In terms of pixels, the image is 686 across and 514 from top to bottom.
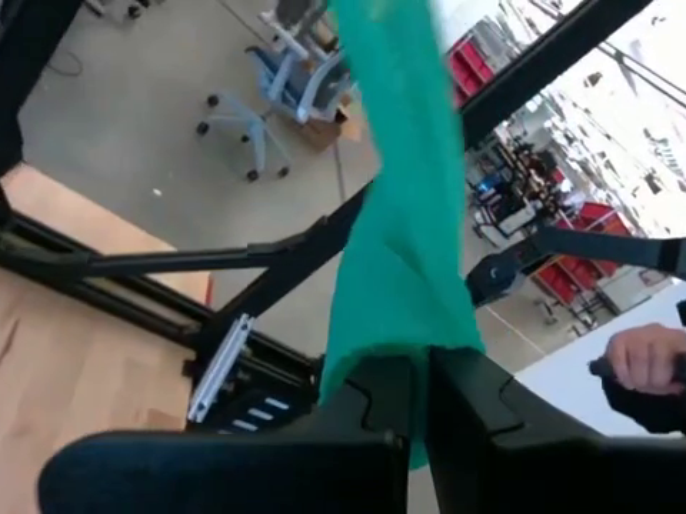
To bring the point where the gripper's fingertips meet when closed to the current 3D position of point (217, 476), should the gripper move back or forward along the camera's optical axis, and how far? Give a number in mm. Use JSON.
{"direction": "back", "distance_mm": 74}

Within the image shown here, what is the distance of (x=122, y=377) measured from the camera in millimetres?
588

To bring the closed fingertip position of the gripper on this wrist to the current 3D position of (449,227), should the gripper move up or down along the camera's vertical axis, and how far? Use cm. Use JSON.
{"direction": "up", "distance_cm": 2.6}

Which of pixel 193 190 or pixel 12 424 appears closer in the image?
pixel 12 424

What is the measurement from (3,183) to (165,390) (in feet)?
1.13

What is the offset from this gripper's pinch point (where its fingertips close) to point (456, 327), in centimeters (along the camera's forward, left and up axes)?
(-2.1, -0.7, 0.6)

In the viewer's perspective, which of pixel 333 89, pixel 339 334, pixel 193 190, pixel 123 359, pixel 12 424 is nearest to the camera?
pixel 339 334

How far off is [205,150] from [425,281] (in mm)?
2754

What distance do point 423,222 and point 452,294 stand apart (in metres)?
0.02

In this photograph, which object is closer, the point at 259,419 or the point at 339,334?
the point at 339,334

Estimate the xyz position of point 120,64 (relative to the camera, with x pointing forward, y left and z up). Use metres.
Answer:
(2.528, 1.188, 1.031)

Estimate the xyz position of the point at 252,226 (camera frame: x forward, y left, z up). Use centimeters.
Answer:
(259.0, 49.7, 17.0)

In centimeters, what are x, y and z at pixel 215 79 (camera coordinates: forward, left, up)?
(321.3, 87.2, 121.9)

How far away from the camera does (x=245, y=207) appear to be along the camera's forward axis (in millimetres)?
2654

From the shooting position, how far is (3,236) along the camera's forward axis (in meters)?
0.56

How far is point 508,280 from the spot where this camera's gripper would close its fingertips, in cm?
57.7

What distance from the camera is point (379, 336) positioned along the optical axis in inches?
3.41

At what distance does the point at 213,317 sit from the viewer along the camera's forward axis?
2.204 ft

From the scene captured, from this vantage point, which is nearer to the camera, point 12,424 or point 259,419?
point 12,424

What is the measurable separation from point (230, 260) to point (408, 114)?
1.708ft

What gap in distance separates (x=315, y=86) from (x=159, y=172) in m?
1.00

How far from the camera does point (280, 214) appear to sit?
289.0cm

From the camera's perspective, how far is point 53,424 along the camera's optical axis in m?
0.50

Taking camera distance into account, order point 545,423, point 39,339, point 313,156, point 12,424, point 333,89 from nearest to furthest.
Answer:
point 545,423 < point 12,424 < point 39,339 < point 333,89 < point 313,156

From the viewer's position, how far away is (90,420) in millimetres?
527

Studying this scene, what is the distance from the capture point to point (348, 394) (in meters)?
0.07

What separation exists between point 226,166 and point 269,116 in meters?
0.85
